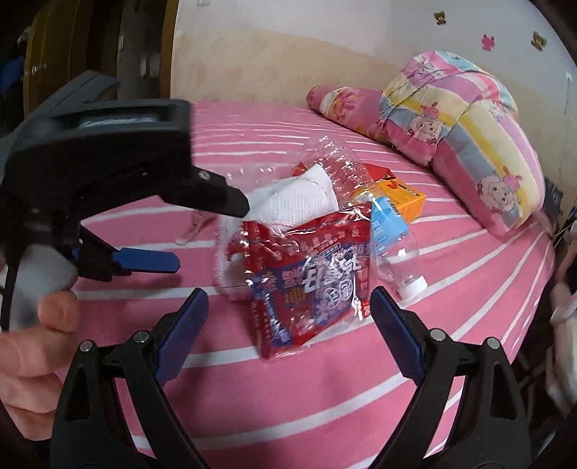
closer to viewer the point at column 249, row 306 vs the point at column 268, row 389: point at column 268, row 389
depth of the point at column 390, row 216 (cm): 20.3
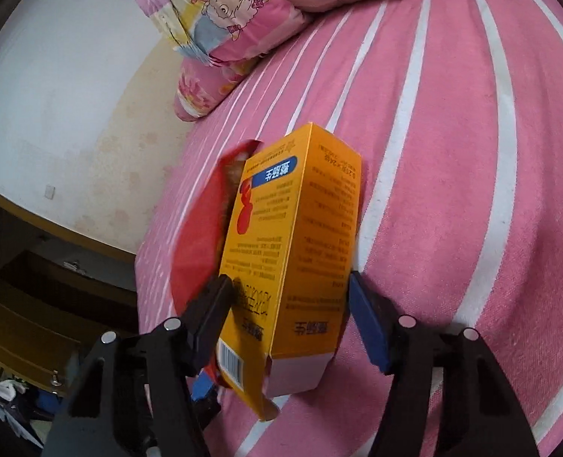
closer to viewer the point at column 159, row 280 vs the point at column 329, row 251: point at column 329, row 251
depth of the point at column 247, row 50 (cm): 32.7
